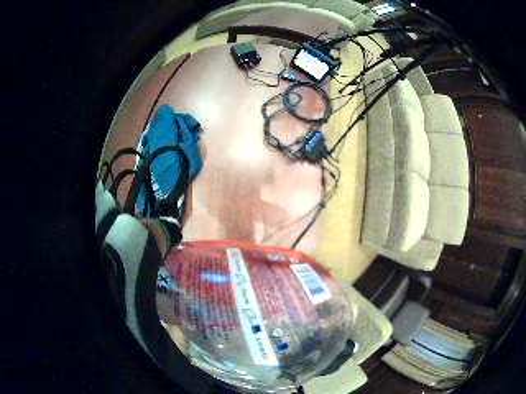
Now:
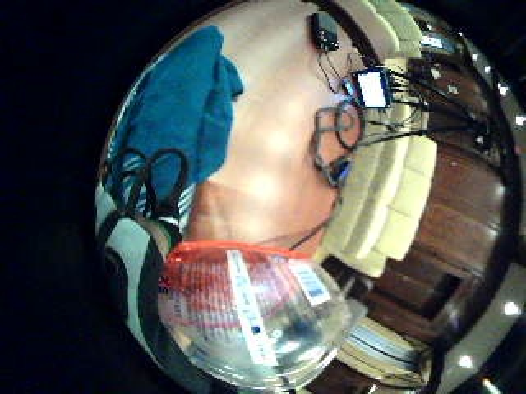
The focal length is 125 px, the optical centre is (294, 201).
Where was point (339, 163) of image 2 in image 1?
[306, 137]
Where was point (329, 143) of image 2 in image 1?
[285, 123]
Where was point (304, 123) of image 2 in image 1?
[255, 121]
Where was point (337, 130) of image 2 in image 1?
[290, 109]
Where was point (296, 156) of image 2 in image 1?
[257, 148]
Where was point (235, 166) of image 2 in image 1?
[211, 168]
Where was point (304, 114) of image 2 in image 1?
[252, 114]
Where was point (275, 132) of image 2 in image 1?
[231, 136]
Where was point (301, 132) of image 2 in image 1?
[253, 127]
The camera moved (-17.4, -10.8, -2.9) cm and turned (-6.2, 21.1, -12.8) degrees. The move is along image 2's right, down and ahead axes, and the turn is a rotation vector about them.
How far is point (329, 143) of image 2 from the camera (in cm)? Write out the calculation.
Match in image 1: (285, 123)
Lens distortion: too large to triangulate
Estimated depth ≈ 31.3 cm
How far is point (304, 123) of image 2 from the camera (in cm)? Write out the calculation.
Match in image 1: (255, 121)
Lens distortion: too large to triangulate
Estimated depth ≈ 25.1 cm
